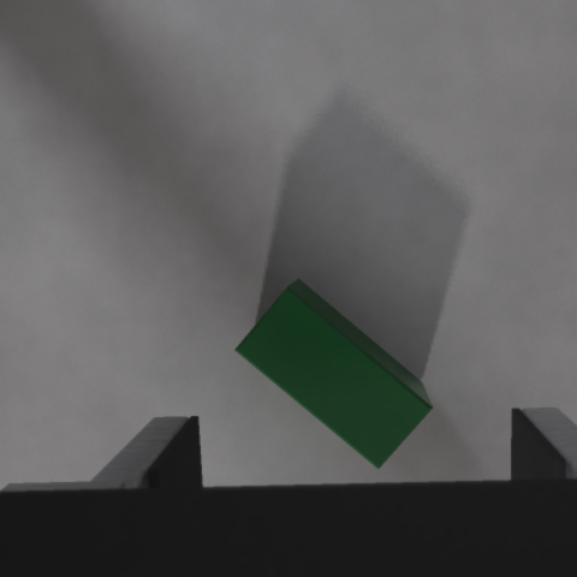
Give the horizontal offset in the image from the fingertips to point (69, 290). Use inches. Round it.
Left by 5in.
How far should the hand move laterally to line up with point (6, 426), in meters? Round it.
Left by 0.15m.
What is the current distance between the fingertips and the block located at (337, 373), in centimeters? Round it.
7cm.
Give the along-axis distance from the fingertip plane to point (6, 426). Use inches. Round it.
4in.
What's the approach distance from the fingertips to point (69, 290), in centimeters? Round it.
11cm.
